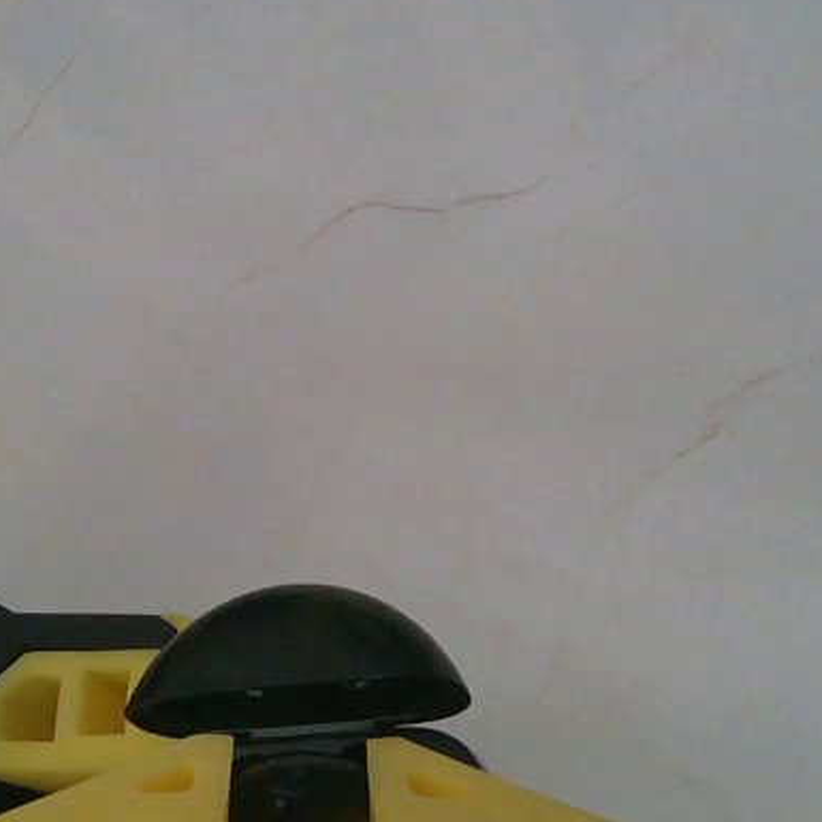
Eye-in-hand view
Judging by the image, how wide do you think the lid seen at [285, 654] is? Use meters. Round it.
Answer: 0.02 m
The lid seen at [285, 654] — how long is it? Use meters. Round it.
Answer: 0.04 m
